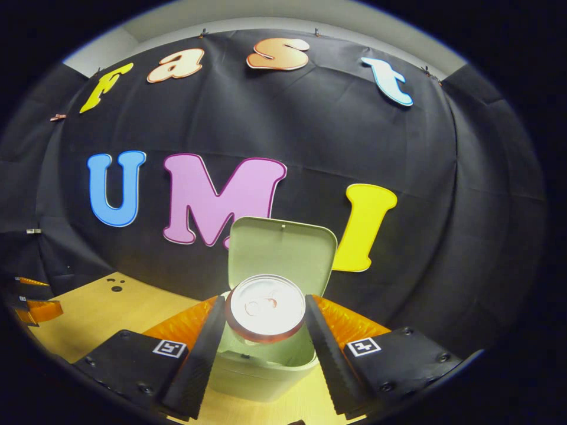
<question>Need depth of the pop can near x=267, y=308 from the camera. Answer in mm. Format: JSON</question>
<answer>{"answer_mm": 113}</answer>
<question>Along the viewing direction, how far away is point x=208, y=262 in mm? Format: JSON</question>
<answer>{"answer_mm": 542}</answer>
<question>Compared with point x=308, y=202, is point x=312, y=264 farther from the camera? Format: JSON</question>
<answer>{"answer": false}</answer>
